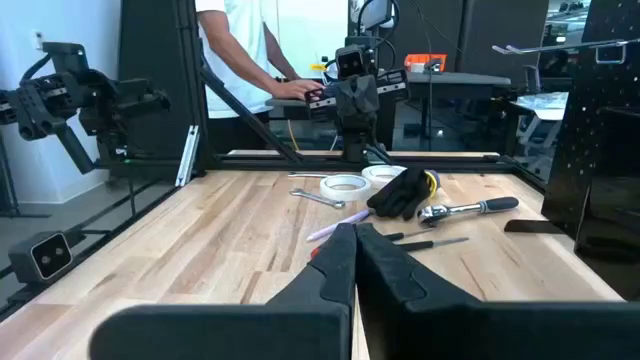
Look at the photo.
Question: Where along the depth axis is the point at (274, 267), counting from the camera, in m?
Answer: 0.412 meters

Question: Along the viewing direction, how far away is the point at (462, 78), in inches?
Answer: 41.5 inches

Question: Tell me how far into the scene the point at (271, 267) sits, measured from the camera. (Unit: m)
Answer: 0.412 meters

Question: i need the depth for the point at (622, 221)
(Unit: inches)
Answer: 9.5 inches

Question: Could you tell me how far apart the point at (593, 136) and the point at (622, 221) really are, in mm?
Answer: 204 millimeters

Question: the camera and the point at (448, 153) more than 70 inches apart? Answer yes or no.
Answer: no

